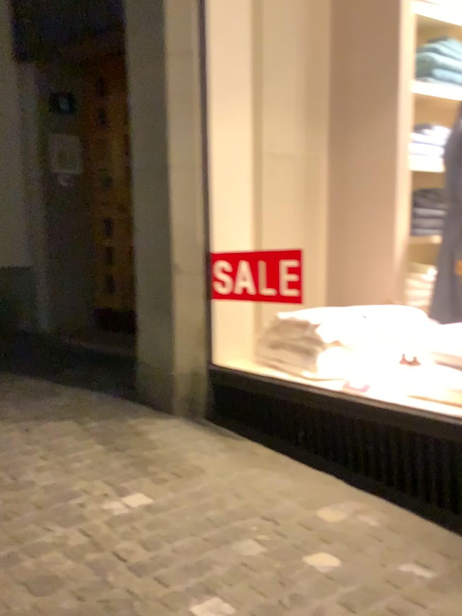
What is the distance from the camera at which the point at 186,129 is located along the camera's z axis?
3.86 metres

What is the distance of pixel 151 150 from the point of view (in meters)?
3.77

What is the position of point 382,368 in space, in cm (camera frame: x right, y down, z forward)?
(65, 26, 318)

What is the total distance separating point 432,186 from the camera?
4.90 m

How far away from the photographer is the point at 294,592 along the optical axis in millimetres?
2215

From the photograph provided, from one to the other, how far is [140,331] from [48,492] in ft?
3.92

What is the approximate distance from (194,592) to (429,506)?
1096mm

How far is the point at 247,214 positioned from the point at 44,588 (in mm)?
2395

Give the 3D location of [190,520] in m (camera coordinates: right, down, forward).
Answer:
(-0.15, 0.78, 2.68)

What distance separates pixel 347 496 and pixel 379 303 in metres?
1.73

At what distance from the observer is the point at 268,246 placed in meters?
4.25

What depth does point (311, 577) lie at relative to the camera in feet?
7.55

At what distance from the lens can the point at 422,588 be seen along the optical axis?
88.8 inches

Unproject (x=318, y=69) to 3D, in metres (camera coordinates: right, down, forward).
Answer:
(0.51, -1.39, 4.45)

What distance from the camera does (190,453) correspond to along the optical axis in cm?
333

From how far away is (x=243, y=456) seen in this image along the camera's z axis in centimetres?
332

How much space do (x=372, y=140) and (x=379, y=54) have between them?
45 centimetres

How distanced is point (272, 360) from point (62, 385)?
61.5 inches
